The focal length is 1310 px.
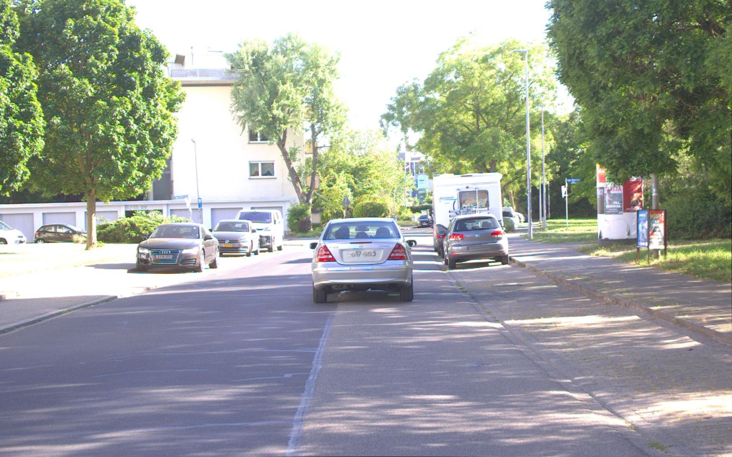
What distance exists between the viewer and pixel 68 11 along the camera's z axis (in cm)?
5085

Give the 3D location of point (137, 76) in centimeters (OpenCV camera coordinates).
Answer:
(-882, -571, 5105)

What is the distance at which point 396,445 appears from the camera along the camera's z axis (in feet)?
28.6

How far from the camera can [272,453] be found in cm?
841

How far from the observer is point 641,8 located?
2176 cm

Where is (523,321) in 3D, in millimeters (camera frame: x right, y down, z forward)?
(2219, 1349, 18139)

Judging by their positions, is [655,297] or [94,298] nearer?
[655,297]

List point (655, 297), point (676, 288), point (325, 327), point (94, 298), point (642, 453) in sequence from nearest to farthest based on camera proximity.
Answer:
1. point (642, 453)
2. point (325, 327)
3. point (655, 297)
4. point (676, 288)
5. point (94, 298)

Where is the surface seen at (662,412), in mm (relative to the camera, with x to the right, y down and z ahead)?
(2286, 1437, 10008)

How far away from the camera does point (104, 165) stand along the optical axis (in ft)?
177

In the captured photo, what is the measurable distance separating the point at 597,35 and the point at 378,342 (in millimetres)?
8869

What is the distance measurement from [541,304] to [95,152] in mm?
39088

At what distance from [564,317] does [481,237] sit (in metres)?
18.0

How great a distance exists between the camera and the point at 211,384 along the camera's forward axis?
11.9 m

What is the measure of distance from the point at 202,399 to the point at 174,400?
248 mm

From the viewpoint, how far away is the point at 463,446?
8662 millimetres

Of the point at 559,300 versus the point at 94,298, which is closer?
the point at 559,300

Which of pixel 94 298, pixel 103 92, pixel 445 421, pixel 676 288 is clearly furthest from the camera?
pixel 103 92

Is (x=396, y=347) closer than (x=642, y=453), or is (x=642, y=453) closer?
(x=642, y=453)

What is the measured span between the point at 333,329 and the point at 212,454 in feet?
29.3

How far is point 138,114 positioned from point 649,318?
3620 cm

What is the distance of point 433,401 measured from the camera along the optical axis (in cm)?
1076

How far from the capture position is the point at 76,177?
52.9m
